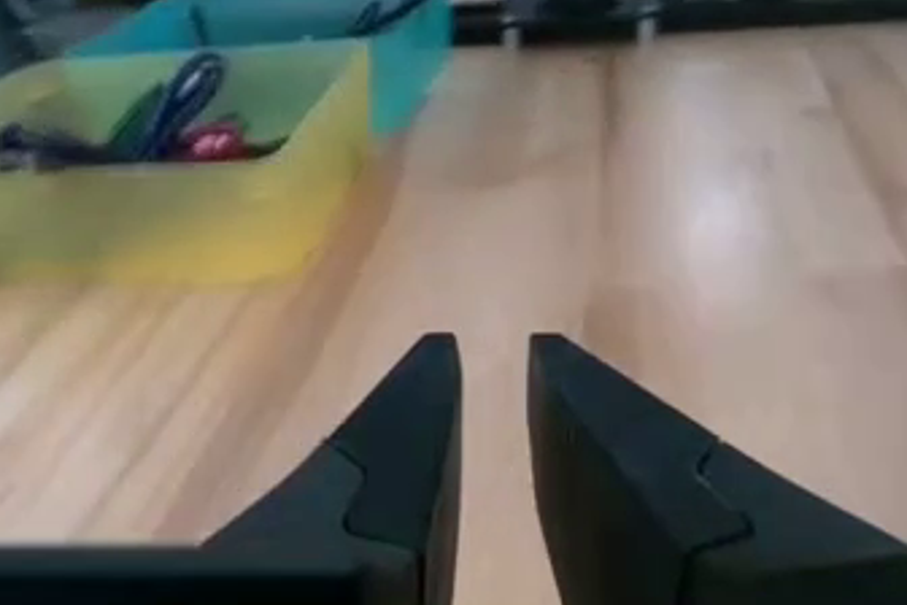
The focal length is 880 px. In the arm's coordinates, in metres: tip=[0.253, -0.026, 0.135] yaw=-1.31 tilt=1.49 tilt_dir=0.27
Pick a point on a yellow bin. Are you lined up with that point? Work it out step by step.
Yellow bin: at (112, 206)
Going straight down, the gripper lands: below the picture
Gap right in the picture ≈ -0.167 m
Gap up in the picture ≈ 0.295 m
Picture right, in the arm's axes = (cos(yaw), sin(yaw)) = (cos(-1.31), sin(-1.31)) = (0.258, -0.966)
Picture up, in the arm's axes = (-sin(yaw), cos(yaw)) = (0.966, 0.258)
Move = gap right · picture right + gap up · picture up = -0.167 · (0.258, -0.966) + 0.295 · (0.966, 0.258) = (0.242, 0.237) m
Target = tip + move = (0.253, -0.026) + (0.242, 0.237) = (0.495, 0.211) m
Length of the move = √(0.242² + 0.237²) = 0.339 m
Lined up (within 0.02 m)? 0.339 ≥ 0.02, so no
